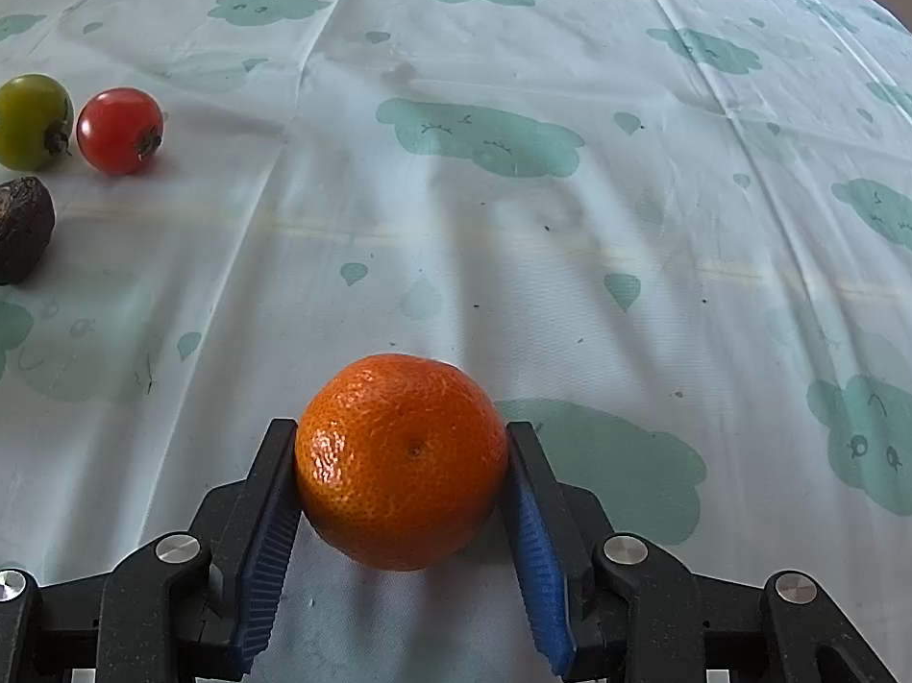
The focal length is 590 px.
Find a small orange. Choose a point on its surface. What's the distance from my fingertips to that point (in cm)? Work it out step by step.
Where the fingertips would meet: at (402, 445), depth ≈ 12.9 cm
Small orange: at (403, 441), depth ≈ 9.6 cm
Forward = object depth - fingertip depth = 9.6 - 12.9 = -3.3 cm
Right of the fingertips ≈ 0.0 cm
Down from the fingertips ≈ -1.0 cm
Straight-line distance = √(forward² + right² + down²) = √((-3.3)² + 0.0² + (-1.0)²) = 3.4 cm
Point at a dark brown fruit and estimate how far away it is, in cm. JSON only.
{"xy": [8, 233], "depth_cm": 14.6}
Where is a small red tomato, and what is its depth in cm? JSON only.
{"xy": [119, 125], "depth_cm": 17.5}
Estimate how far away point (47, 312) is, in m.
0.152
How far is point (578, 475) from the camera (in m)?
0.124
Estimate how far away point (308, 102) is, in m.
0.215
